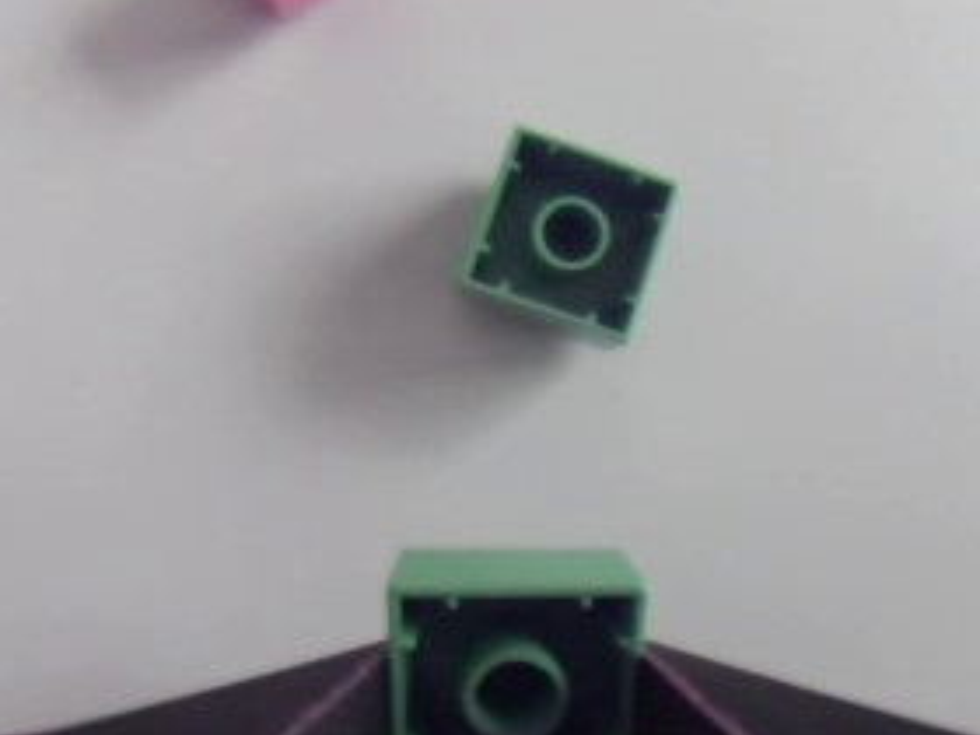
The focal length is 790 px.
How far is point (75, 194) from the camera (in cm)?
15.0
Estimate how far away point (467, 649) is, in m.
0.098
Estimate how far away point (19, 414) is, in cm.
15.1
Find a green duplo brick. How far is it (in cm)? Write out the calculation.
Position in the image: (572, 222)
Opposite edges: (484, 204), (648, 264)
Size in the image = √((648 - 484)² + (264 - 204)²) = 175 px
Physical size ≈ 3.2 cm
Depth = focal length × physical size / size in the image = 790 × 3.2 / 175 = 14.4 cm
